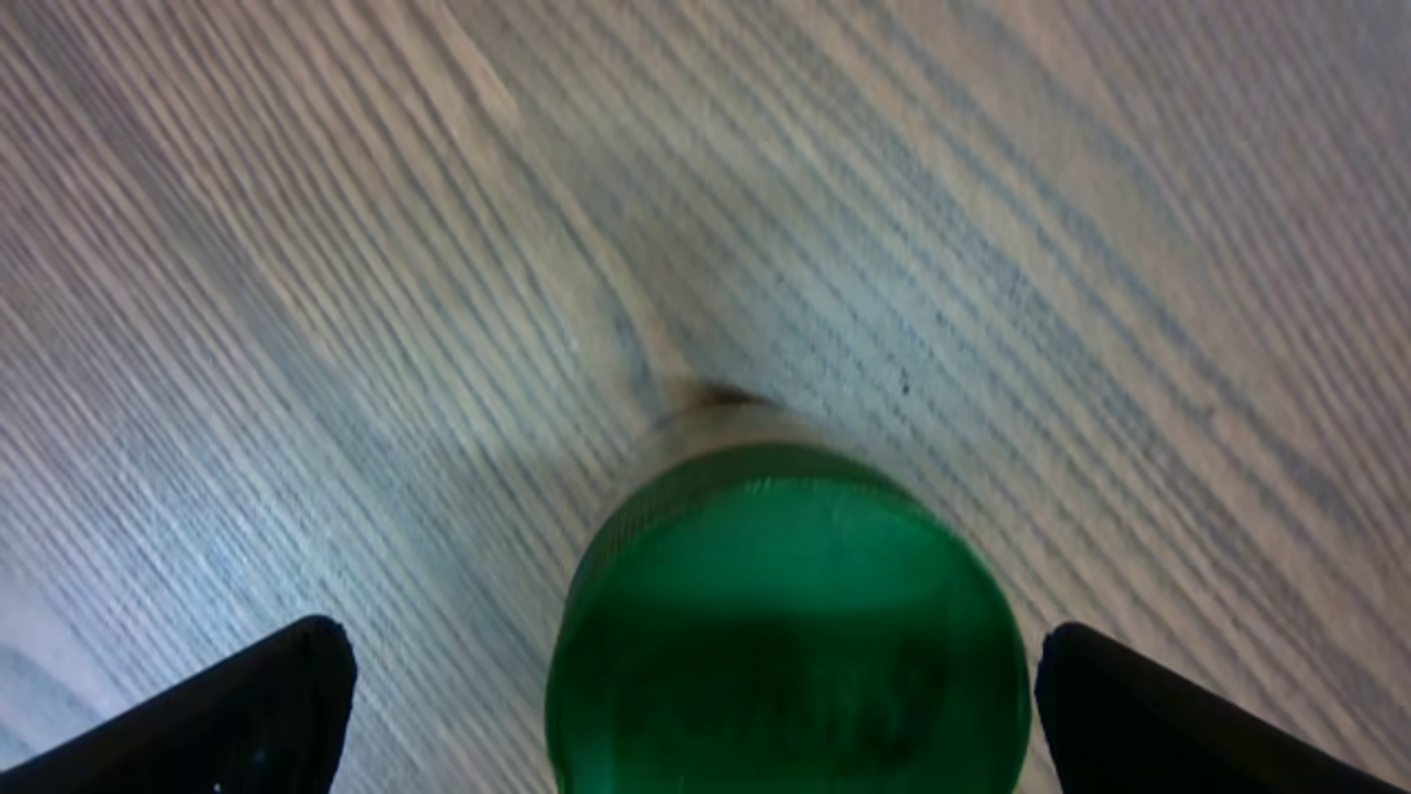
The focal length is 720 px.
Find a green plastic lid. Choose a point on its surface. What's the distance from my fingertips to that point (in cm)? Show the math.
Where the fingertips would meet: at (697, 657), depth ≈ 9.5 cm
Green plastic lid: at (790, 649), depth ≈ 9.3 cm
Ahead = object depth − fingertip depth = 9.3 − 9.5 = -0.2 cm
Right of the fingertips ≈ 1.2 cm
Down from the fingertips ≈ -0.2 cm
Straight-line distance = √(ahead² + right² + down²) = √((-0.2)² + 1.2² + (-0.2)²) = 1.2 cm
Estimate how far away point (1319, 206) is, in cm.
17.7
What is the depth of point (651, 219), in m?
0.172
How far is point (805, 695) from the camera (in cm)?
9.3
